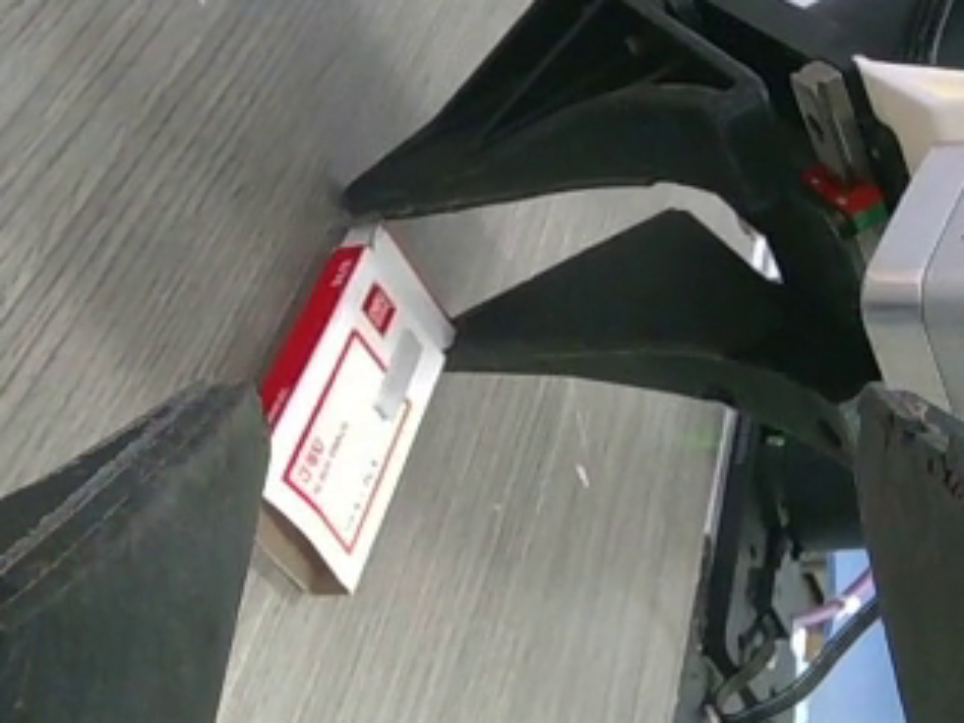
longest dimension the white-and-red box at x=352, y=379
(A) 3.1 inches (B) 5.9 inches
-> A
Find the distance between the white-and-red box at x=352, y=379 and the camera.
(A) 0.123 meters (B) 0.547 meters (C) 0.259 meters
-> C
